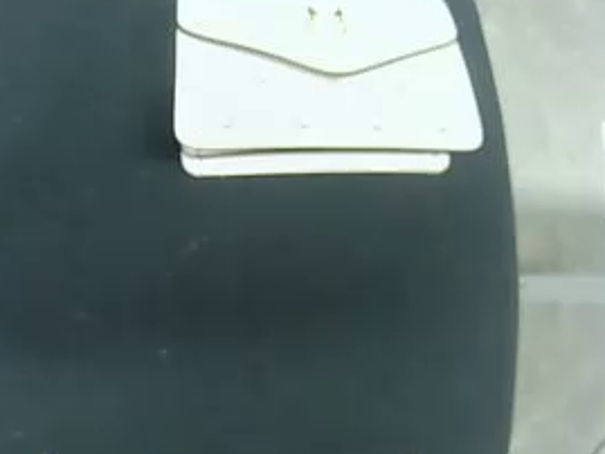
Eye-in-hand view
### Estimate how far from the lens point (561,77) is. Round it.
roughly 131cm

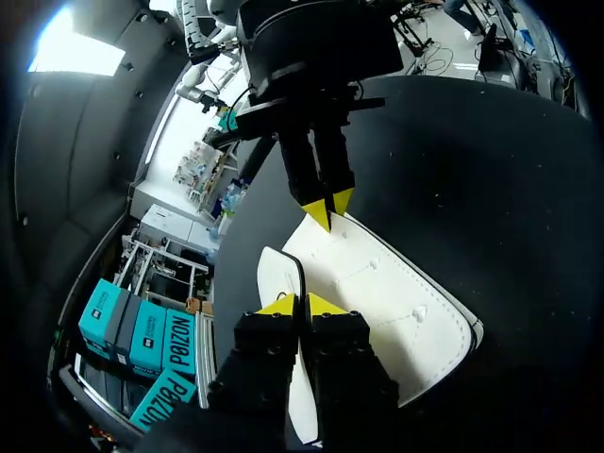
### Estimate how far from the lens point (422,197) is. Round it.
roughly 14cm

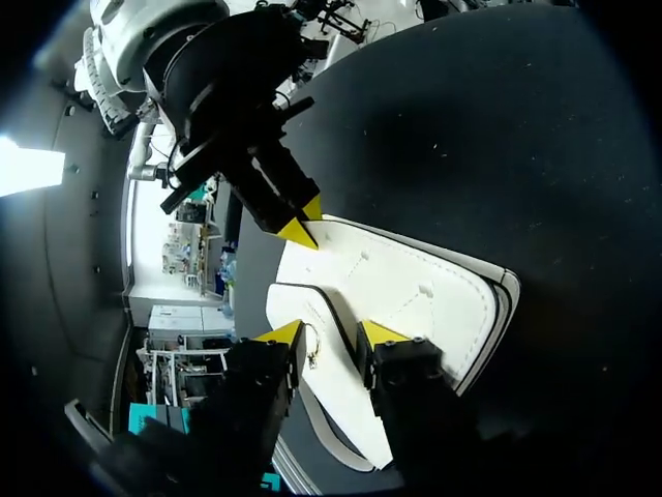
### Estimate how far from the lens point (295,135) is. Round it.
roughly 32cm

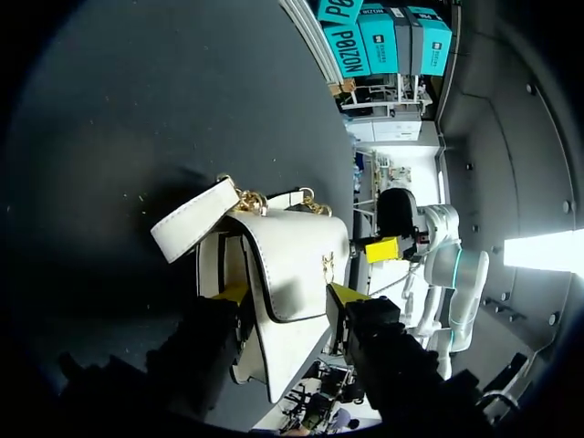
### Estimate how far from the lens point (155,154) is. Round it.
roughly 8cm

